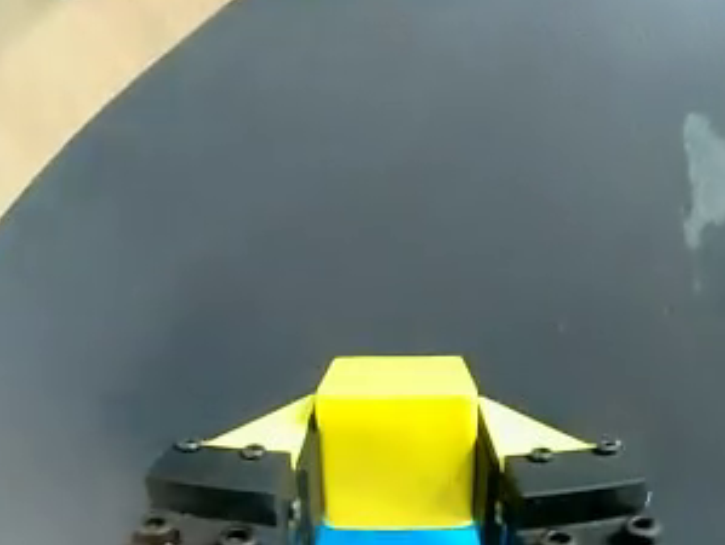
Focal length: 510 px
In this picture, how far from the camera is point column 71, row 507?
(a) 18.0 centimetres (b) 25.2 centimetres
(b) 25.2 centimetres
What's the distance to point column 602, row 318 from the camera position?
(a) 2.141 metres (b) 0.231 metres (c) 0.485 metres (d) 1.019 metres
(b) 0.231 metres
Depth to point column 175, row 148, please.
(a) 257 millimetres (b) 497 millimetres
(a) 257 millimetres
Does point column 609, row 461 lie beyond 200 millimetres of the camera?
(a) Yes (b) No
(b) No
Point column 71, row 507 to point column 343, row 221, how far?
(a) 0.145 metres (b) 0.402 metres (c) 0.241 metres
(c) 0.241 metres
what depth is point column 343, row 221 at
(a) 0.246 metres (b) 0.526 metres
(a) 0.246 metres
